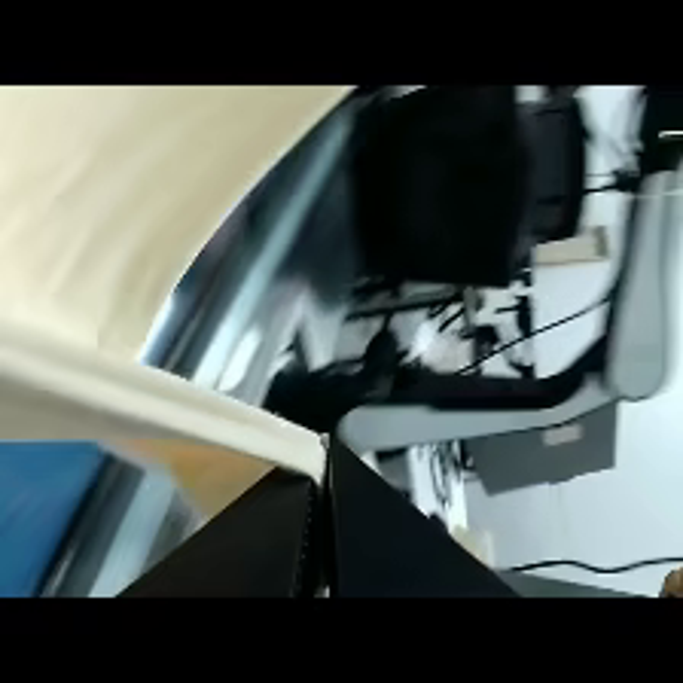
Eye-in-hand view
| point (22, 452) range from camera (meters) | 0.50 |
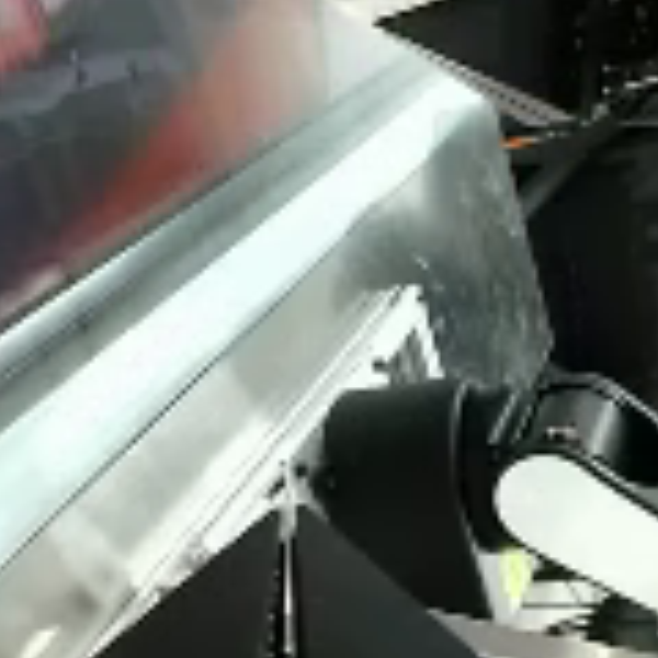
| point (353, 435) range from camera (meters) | 0.65 |
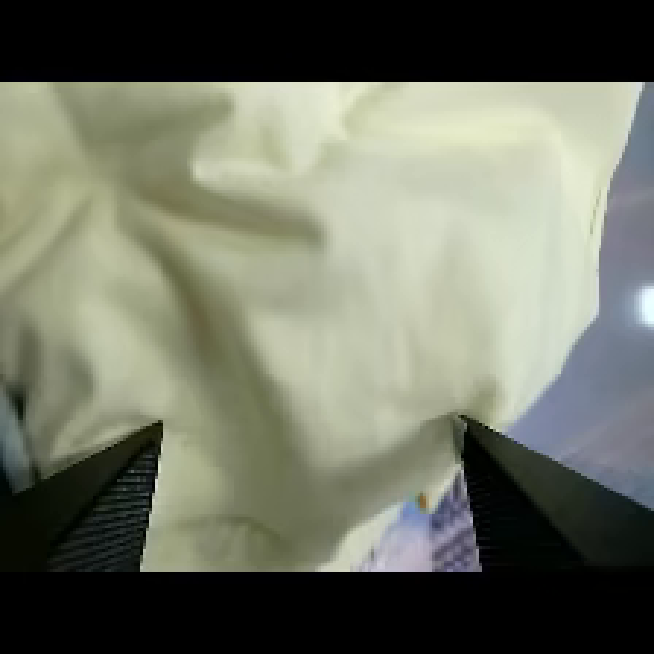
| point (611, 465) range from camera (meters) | 0.27 |
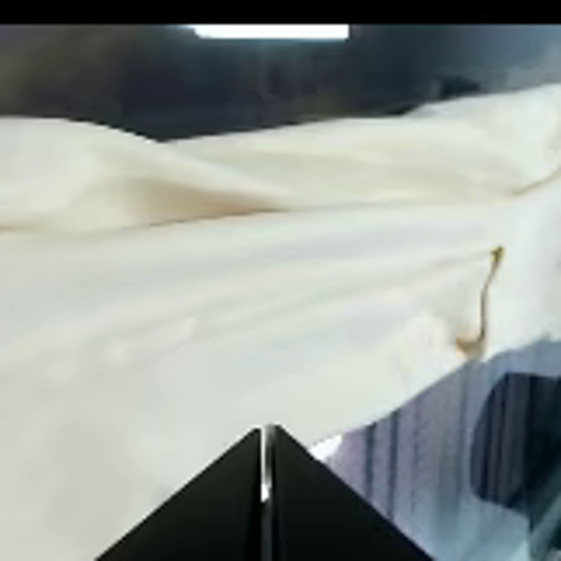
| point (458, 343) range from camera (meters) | 0.61 |
